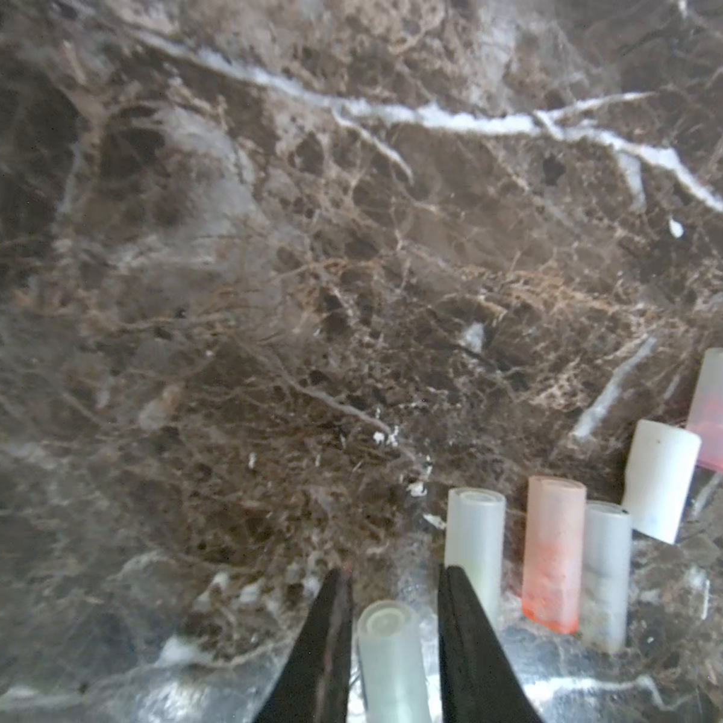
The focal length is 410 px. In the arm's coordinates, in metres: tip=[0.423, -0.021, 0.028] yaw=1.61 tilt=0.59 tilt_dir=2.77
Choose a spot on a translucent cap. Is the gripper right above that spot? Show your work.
Translucent cap: pixel (388, 657)
Where the gripper would land: (380, 563)
Offset right in the image: about 0.000 m
Offset up in the image: about -0.020 m
Image right, in the arm's axes = (cos(yaw), sin(yaw)) = (cos(1.61), sin(1.61)) = (-0.039, 0.999)
Image up, in the arm's axes = (-sin(yaw), cos(yaw)) = (-0.999, -0.039)
Move = offset right * image right + offset up * image up = 0.000 * (-0.039, 0.999) + (-0.020) * (-0.999, -0.039) = (0.020, 0.001) m
Target = tip + move = (0.423, -0.021) + (0.020, 0.001) = (0.443, -0.020) m
Distance to move = sqrt(0.020^2 + 0.001^2) = 0.02002 m
Lined up (within 0.02 m)? 0.02002 >= 0.02, so no
